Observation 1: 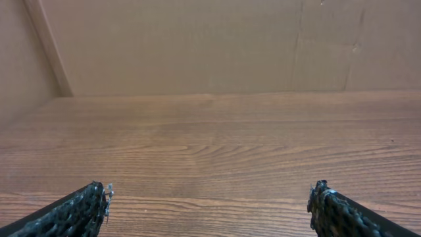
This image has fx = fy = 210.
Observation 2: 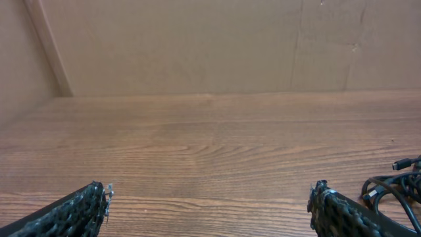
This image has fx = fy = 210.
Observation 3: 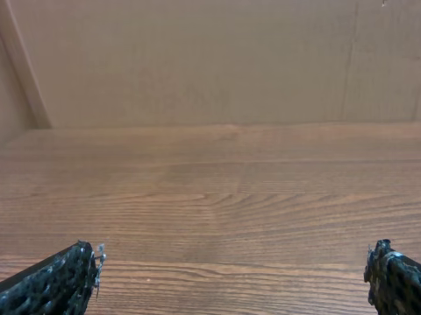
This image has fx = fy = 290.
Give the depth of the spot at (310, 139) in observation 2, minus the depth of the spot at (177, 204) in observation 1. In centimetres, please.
11.2

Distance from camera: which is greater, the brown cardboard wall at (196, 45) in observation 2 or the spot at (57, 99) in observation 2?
spot at (57, 99) in observation 2

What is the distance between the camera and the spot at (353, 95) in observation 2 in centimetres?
55.2

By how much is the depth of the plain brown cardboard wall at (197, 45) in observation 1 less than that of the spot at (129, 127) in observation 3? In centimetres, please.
9.2

